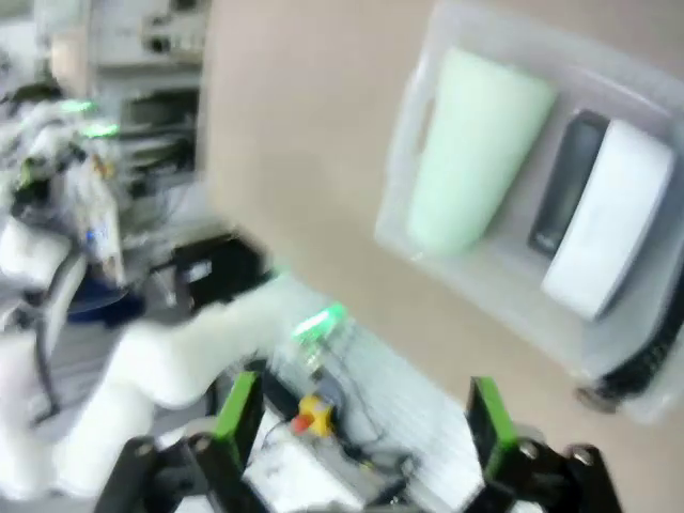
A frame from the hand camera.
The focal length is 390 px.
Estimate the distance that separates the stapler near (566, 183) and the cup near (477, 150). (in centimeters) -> 7.0cm.
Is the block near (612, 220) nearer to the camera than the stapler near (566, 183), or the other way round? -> The block.
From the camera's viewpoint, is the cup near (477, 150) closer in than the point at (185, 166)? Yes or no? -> Yes.
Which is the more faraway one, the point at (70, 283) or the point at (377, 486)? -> The point at (377, 486).
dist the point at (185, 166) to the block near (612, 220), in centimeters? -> 228.3cm.
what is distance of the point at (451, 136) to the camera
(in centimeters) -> 26.4cm.
